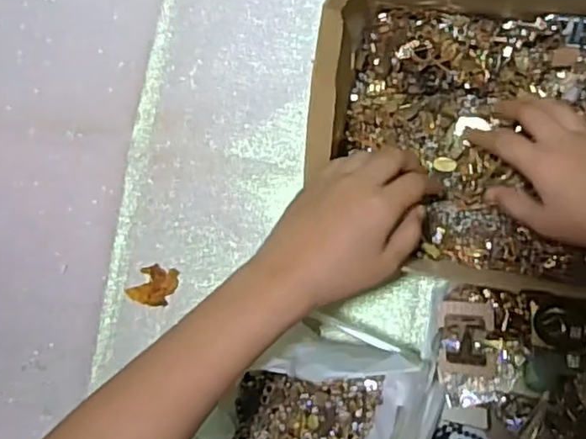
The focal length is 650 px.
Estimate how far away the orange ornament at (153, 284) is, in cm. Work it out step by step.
Endpoints: (126, 289), (176, 289)
Physical span ~ 4.3 cm
Span in the image = 176 - 126 = 50 px
Depth = focal length * physical span / span in the image = 650 * 4.3 / 50 = 55.9 cm
